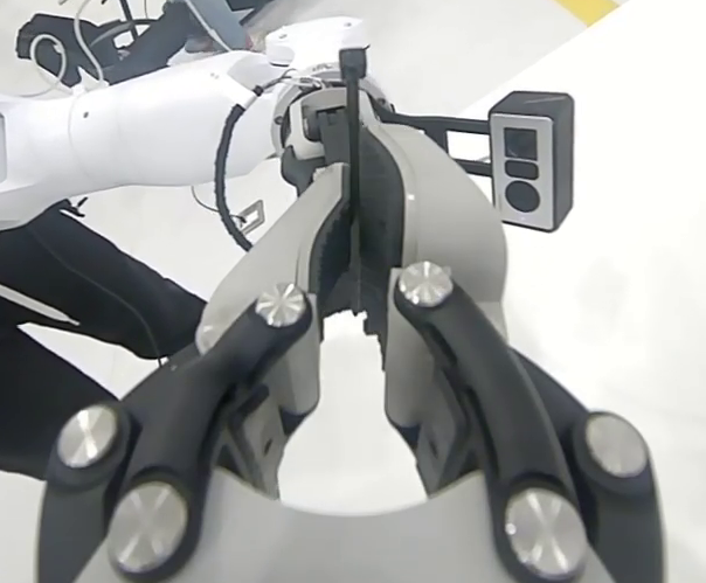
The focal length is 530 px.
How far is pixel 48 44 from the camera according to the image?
85.93 inches

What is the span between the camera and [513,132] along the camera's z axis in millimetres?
247

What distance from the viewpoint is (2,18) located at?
4.989 meters

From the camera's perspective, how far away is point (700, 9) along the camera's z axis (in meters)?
0.469

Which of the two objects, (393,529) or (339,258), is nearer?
(393,529)

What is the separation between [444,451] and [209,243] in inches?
78.91

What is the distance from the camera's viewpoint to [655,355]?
0.392 metres

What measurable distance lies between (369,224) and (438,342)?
0.141 ft

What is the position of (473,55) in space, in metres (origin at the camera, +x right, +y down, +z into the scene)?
(0.411, -0.802, 1.626)

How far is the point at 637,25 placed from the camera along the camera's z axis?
50.3cm

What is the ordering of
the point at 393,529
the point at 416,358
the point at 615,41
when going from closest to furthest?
the point at 393,529, the point at 416,358, the point at 615,41

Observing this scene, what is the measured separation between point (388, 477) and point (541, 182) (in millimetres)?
296

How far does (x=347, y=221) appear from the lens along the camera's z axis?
0.397 ft

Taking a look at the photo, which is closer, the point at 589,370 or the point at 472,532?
the point at 472,532

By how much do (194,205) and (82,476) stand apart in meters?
2.232

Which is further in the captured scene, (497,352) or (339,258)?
(339,258)

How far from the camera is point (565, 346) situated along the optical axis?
1.404 feet

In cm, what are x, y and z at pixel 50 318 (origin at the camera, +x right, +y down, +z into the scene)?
(-45.2, 2.9, 80.9)

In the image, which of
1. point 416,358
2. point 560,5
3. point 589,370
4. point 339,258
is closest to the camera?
point 416,358

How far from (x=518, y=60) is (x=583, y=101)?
1.181m

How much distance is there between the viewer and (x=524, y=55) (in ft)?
4.945

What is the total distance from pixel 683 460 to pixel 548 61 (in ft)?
1.334

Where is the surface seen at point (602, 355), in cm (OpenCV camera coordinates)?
(18.5, 4.1, 41.1)
